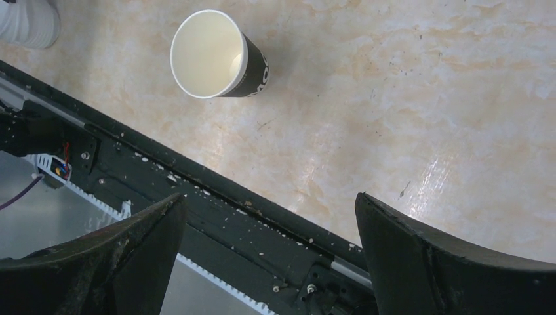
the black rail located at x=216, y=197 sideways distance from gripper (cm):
8.9 to the left
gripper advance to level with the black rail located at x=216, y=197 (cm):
15.3
